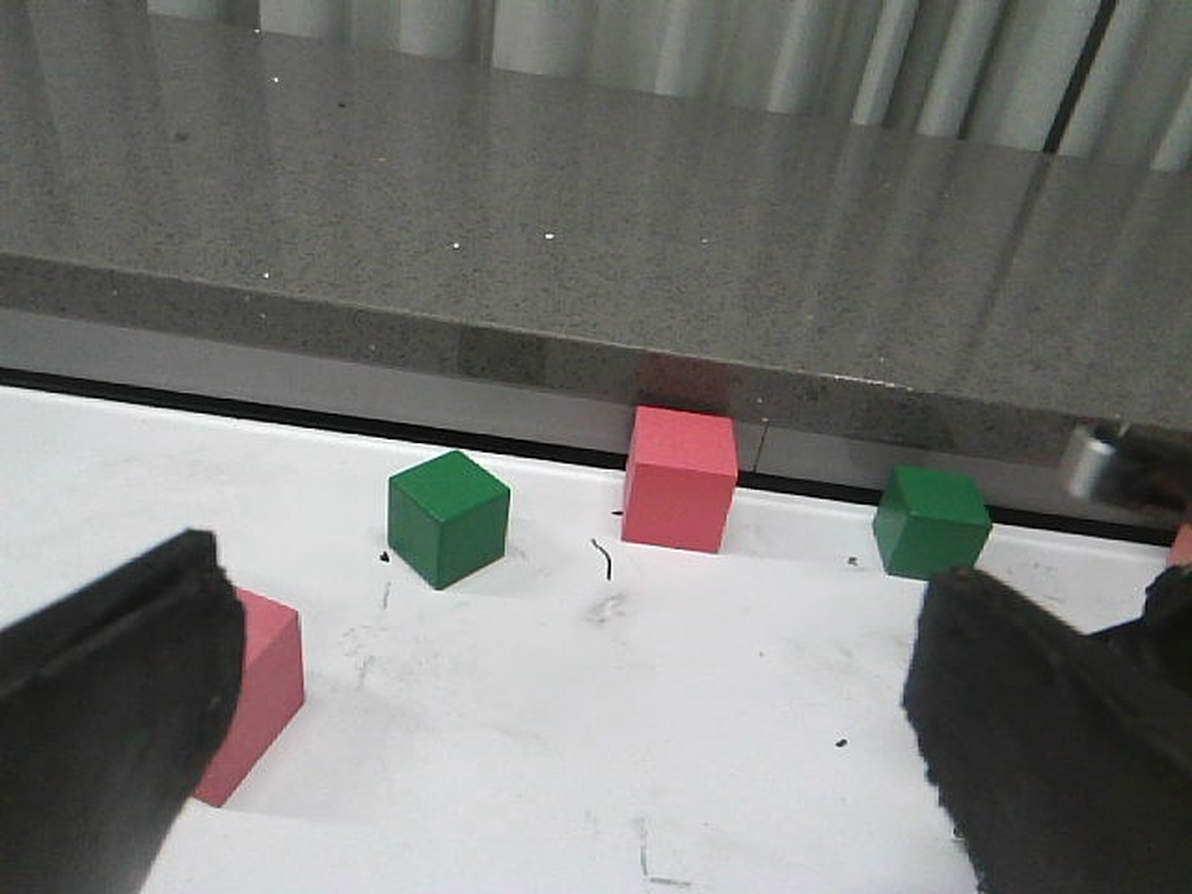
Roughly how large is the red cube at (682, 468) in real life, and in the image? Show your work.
Real size ≈ 8.0 cm
Edge pixels: (671, 547), (690, 414)
Size in the image = sqrt((690 - 671)^2 + (547 - 414)^2) = 134 px
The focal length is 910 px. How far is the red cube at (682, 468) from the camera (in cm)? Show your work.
Distance = focal length * real size / size in the image = 910 * 8.0 / 134 = 54.3 cm
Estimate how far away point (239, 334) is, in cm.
56.6
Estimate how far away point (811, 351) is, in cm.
57.7
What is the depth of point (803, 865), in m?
0.387
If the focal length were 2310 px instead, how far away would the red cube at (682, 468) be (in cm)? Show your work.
Distance = focal length * real size / size in the image = 2310 * 8.0 / 134 = 137.9 cm
